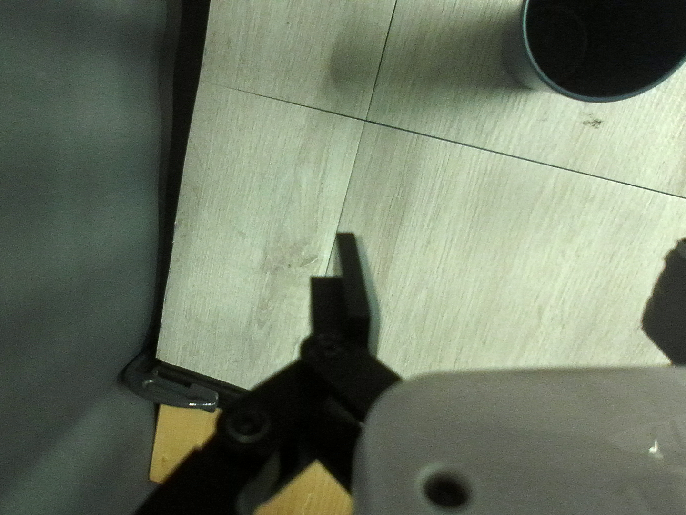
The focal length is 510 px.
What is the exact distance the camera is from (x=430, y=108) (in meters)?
0.437

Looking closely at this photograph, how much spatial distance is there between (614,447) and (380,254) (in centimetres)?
40.3

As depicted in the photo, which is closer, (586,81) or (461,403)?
(461,403)

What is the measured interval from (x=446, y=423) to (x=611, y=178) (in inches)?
16.51

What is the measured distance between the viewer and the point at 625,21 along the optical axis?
342 millimetres

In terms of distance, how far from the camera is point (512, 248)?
0.457m

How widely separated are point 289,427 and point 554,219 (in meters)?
0.402

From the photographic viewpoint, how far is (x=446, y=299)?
0.477 metres

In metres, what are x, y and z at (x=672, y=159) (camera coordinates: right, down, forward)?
(0.256, -0.076, 0.423)

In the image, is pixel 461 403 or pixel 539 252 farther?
pixel 539 252

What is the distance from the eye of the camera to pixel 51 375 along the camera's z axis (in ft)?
1.313

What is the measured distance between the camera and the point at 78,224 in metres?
0.395

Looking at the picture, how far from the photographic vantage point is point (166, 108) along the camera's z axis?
1.532 ft

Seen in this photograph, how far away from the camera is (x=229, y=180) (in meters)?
0.476

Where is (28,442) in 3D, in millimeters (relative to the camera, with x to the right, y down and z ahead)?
(-250, 147, 390)

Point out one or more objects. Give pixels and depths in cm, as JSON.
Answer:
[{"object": "dark curtain", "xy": [7, 239], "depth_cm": 33.3}]

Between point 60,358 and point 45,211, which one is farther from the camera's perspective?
point 60,358

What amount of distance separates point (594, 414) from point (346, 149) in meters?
0.397
